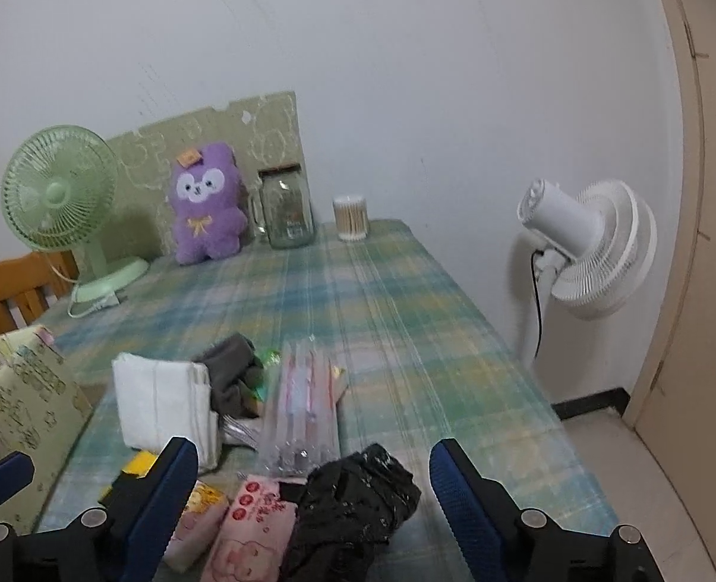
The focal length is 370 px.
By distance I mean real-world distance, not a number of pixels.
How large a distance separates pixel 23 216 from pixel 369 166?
2.070 ft

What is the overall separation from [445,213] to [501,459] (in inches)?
24.12

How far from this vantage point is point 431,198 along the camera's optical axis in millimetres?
728

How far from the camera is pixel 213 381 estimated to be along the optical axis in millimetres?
208

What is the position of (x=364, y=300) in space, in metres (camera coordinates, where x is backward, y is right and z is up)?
(-0.408, 0.007, -0.010)

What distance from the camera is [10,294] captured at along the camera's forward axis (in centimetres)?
62.1

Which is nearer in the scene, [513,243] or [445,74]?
[445,74]

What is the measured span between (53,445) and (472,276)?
803 mm

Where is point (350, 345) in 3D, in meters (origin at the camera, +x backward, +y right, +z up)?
(-0.328, -0.006, -0.049)

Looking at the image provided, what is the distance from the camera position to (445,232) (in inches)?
29.91

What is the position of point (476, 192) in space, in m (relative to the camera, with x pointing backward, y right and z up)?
(-0.732, 0.253, 0.213)

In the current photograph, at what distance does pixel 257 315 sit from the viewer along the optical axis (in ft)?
1.307

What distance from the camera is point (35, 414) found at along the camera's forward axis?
0.179 meters

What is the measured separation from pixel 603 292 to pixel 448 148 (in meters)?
0.398

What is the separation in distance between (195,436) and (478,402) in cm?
19.4

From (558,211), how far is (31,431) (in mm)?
744

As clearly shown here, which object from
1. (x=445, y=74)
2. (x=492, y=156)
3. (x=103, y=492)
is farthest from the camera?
(x=492, y=156)

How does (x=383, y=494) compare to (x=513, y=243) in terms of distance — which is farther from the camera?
(x=513, y=243)

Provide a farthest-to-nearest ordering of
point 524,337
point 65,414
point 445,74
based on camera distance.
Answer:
point 524,337, point 445,74, point 65,414

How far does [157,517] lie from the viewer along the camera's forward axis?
0.216 ft

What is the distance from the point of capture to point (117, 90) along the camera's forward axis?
53.9 centimetres

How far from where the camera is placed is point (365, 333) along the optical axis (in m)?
0.346
